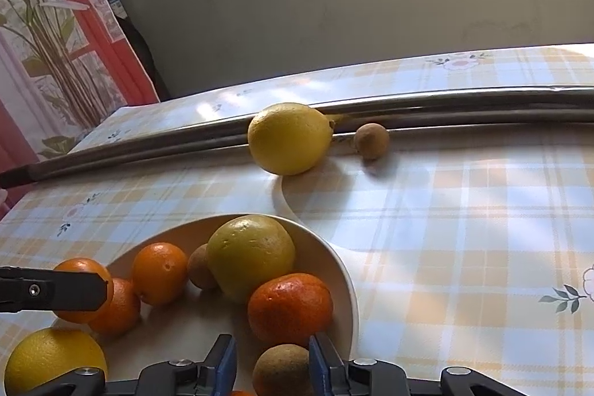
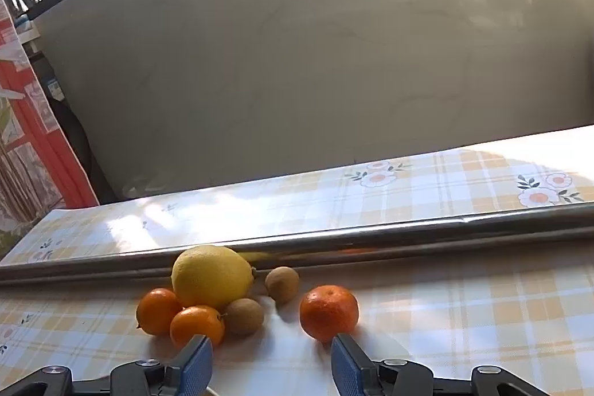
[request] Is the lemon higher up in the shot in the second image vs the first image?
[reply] no
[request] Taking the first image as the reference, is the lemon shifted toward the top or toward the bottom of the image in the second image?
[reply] toward the bottom
